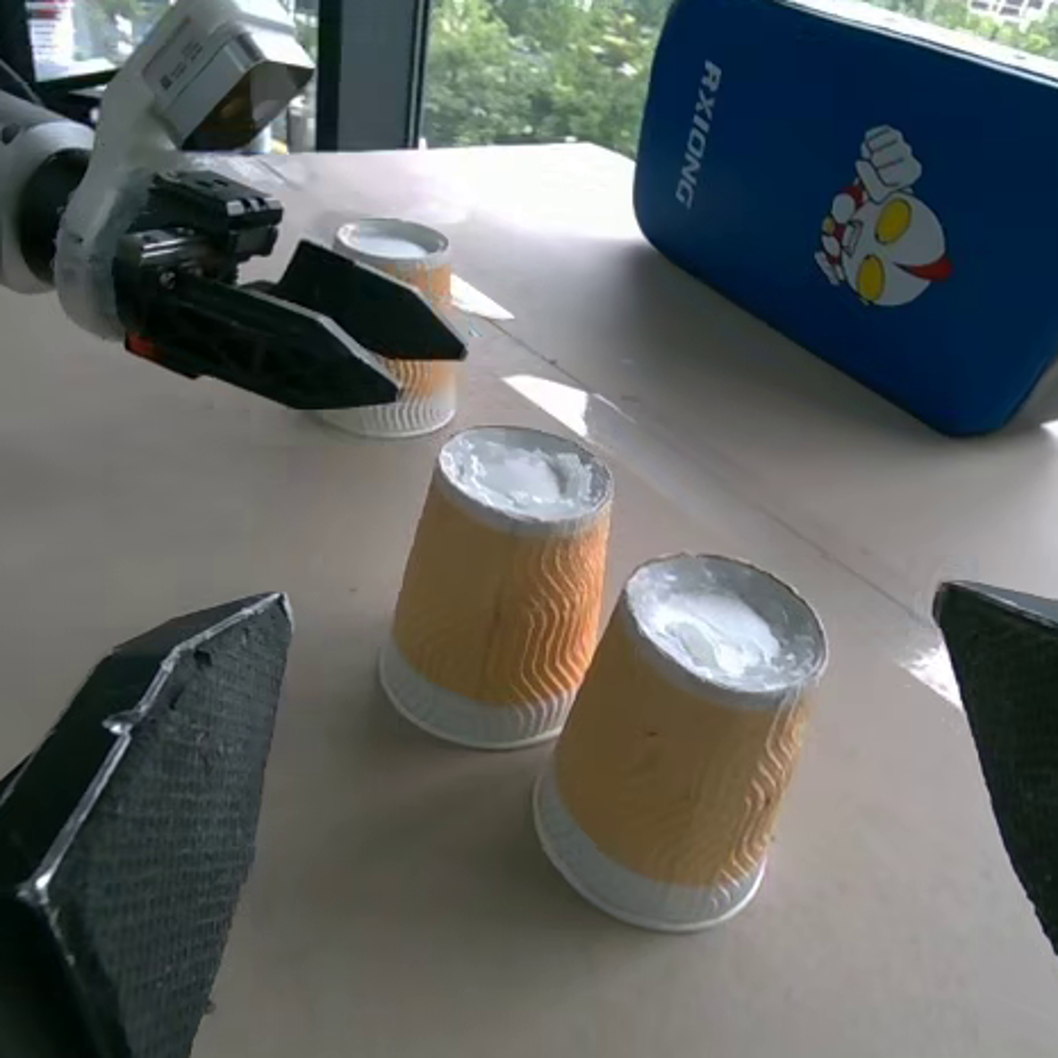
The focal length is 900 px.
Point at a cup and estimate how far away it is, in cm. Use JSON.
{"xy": [660, 790], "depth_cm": 22.8}
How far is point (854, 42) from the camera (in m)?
0.501
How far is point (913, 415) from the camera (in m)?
0.535
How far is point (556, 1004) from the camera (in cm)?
22.4
